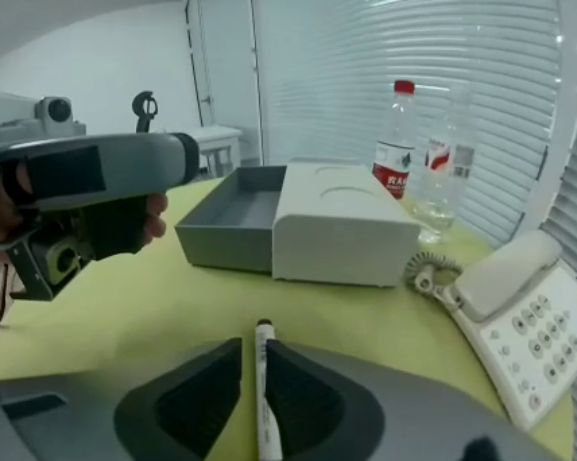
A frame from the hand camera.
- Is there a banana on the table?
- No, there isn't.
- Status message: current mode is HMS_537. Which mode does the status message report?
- The status message reports the mode HMS_537.
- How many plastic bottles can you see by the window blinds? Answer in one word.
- Two
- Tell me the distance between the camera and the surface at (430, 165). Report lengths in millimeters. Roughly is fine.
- The surface at (430, 165) lies at roughly 274 mm from the camera.
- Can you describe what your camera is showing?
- A gripper is around a white marker with a black end on a yellow-green table, with a grey and white box, two bottles and a corded phone beyond it, and another handheld device on the left.
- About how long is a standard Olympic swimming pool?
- An Olympic swimming pool is 50 metres long.
